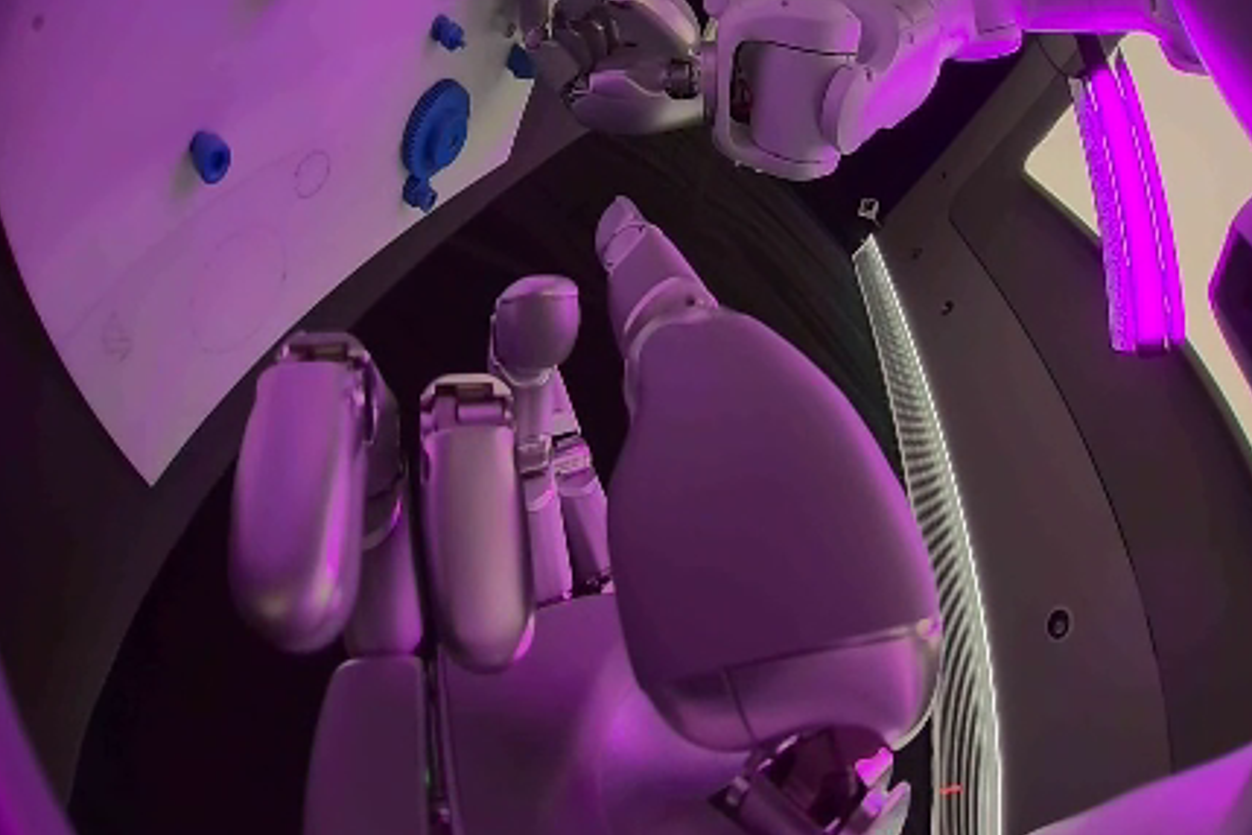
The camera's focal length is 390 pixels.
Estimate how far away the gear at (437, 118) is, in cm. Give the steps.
Physical span ≈ 5.4 cm
Edge pixels: (428, 175), (443, 83)
Apparent span = √((443 − 428)² + (175 − 83)²) = 93 px
Distance = focal length × physical span ÷ apparent span = 390 × 5.4 ÷ 93 = 22.6 cm
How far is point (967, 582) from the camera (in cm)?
104.2
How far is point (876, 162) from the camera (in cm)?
227.2
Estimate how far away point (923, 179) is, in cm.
222.2
